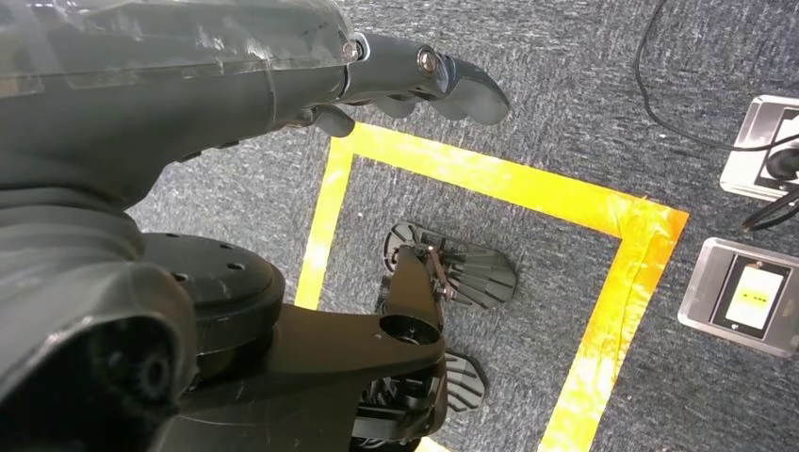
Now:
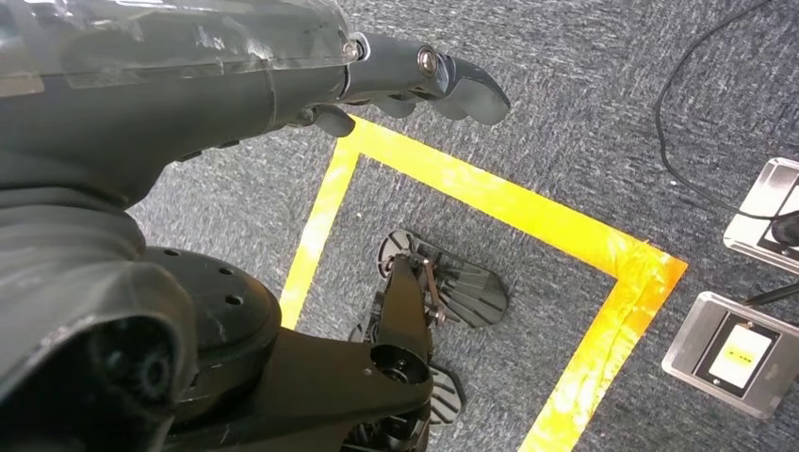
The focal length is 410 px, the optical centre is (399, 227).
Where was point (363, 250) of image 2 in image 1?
[368, 249]
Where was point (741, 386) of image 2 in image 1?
[760, 327]
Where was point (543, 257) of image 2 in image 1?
[545, 229]
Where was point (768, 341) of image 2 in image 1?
[780, 278]
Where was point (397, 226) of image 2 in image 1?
[398, 220]
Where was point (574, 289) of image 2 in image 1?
[580, 255]
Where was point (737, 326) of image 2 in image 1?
[746, 267]
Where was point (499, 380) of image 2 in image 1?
[519, 358]
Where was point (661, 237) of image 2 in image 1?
[659, 191]
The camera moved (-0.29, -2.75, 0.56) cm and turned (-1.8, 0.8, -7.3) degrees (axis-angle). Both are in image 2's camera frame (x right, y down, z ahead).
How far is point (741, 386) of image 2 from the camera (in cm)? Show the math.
Same point in image 1: (760, 327)
Lens distortion: small
Corrected for the turn = (760, 327) rotated by (1.8, -0.8, 7.3) degrees = (732, 356)
Shift in y = 356 - 386 = -30 px
Pixels from centre = 356 - 227 = 129 px
Depth = (focal length * move down - pixels from centre * move ahead) / shift = (410 * (-2.75) - 129 * 0.56) / (-30) = (-1127.5 - 72.24) / (-30) = -1199.74 / (-30) = 40.0 cm
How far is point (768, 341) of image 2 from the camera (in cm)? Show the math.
Same point in image 1: (780, 278)
Lens distortion: small
Corrected for the turn = (780, 278) rotated by (1.8, -0.8, 7.3) degrees = (759, 311)
Shift in y = 311 - 341 = -30 px
Pixels from centre = 311 - 227 = 84 px
Depth = (focal length * move down - pixels from centre * move ahead) / shift = (410 * (-2.75) - 84 * 0.56) / (-30) = (-1127.5 - 47.04) / (-30) = -1174.54 / (-30) = 39.2 cm
